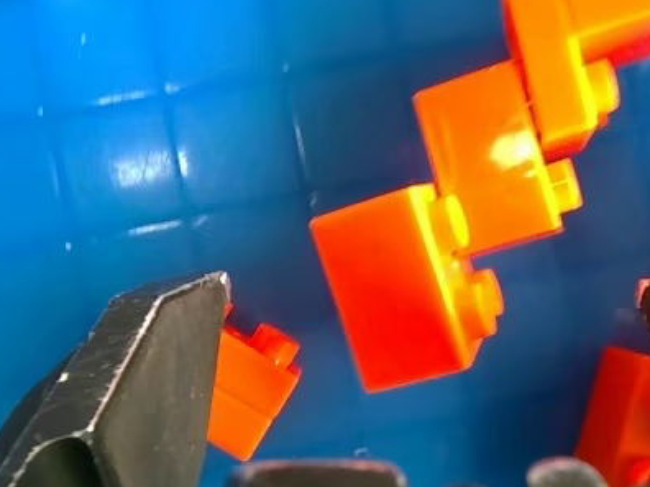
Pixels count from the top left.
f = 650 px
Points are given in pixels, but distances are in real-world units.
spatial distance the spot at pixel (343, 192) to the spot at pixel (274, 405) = 2 inches
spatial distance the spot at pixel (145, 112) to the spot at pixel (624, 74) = 4 inches
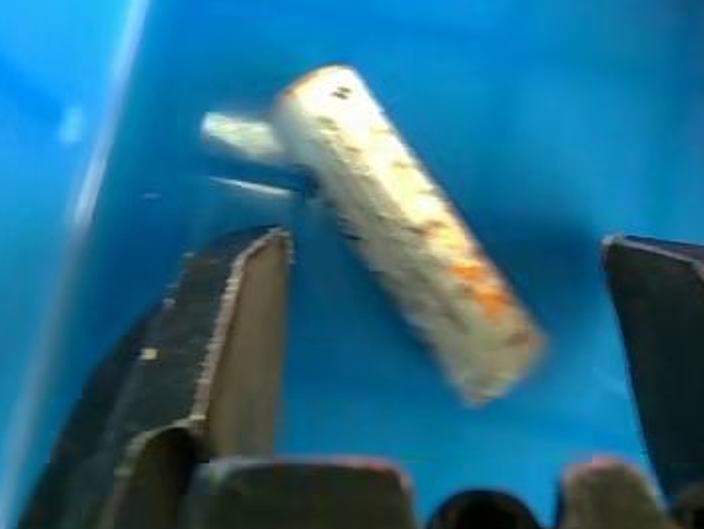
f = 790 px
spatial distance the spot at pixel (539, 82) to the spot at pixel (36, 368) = 3 inches
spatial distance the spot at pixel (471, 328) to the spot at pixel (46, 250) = 2 inches
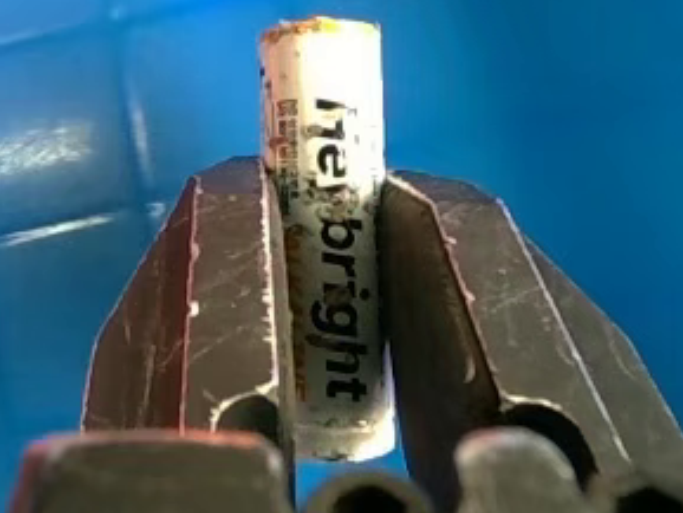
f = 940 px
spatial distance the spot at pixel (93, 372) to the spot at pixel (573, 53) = 3 inches
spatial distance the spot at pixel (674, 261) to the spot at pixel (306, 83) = 2 inches
